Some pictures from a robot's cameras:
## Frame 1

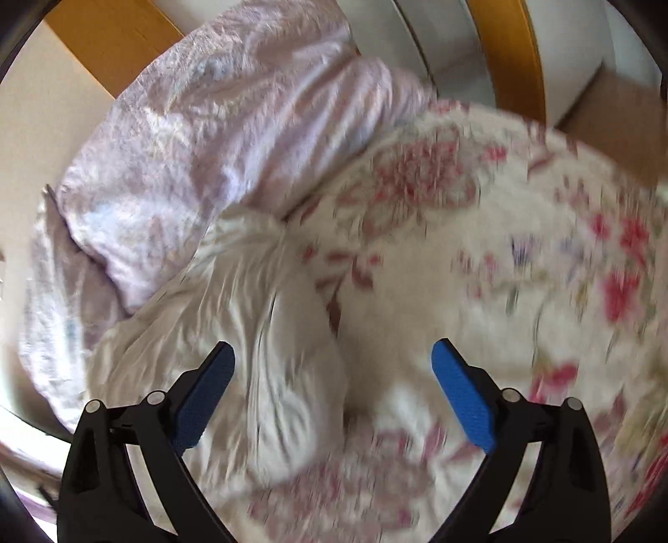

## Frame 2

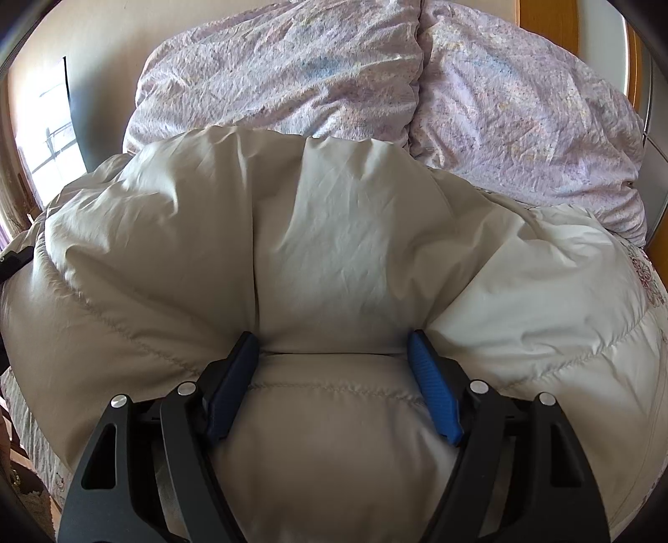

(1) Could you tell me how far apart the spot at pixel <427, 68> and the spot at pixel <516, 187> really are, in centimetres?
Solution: ~22.5 cm
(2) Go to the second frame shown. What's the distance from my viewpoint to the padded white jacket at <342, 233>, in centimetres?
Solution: The padded white jacket at <342, 233> sits about 10.7 cm away.
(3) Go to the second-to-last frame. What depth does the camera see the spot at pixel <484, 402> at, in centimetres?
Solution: Roughly 6.4 cm from the viewpoint.
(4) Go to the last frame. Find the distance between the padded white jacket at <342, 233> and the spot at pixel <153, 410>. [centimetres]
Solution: I'd say 10.1 cm.
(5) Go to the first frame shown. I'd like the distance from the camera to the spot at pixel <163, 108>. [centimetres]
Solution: That's 18.1 cm.
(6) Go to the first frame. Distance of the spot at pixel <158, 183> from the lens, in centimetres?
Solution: I'd say 21.6 cm.
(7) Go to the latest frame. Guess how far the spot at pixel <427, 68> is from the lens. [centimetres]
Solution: About 28.3 cm.
